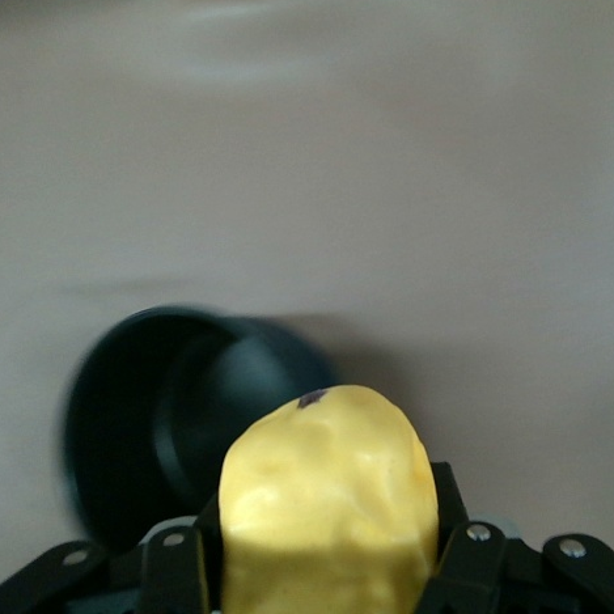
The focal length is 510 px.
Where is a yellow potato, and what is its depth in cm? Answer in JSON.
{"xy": [325, 502], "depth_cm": 12.1}
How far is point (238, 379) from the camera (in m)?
0.376
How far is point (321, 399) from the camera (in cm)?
14.6
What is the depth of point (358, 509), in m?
0.121
